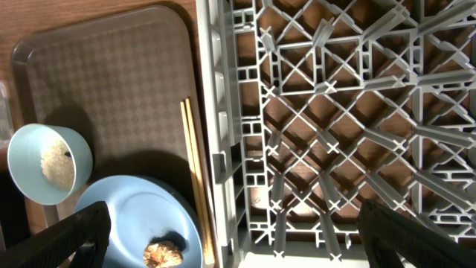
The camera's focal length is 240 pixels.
Input: Would at least one of these be false in the camera view: 'the light-blue cup is right of the gripper', 'the gripper is left of the light-blue cup'?
Output: Yes
Input: Splitting the photo down the middle, which half would be safe to throw away if the part of the plate at x=152, y=215 is needed, left or right?
Output: Right
Input: Where would you grab the light-blue cup, its left or right side, to pull it out toward the nearest side edge of the image?
Output: Left
